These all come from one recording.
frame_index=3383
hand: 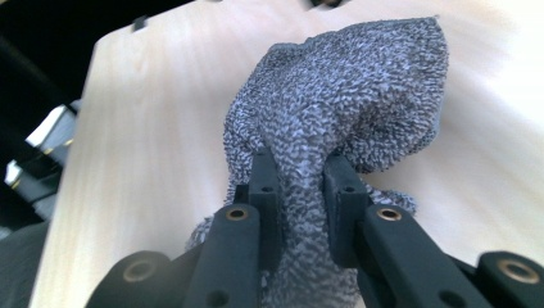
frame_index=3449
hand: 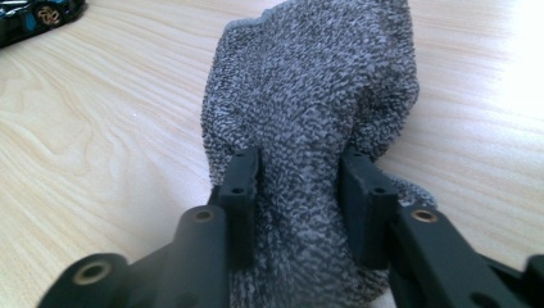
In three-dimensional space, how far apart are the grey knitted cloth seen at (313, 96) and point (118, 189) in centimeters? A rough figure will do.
12
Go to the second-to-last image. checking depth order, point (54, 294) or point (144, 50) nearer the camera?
point (54, 294)
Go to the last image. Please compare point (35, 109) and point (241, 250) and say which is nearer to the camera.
point (241, 250)
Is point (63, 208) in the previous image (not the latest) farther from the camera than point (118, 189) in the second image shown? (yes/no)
Yes
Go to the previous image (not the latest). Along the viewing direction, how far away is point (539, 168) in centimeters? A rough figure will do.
15
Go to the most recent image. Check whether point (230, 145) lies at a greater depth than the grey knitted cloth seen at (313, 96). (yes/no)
Yes
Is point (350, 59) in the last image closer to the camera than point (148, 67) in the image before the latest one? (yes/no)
Yes
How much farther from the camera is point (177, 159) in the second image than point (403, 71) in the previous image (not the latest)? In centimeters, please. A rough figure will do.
7
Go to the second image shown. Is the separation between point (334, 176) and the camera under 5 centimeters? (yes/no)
No
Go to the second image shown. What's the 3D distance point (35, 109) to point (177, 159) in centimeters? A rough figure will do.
14
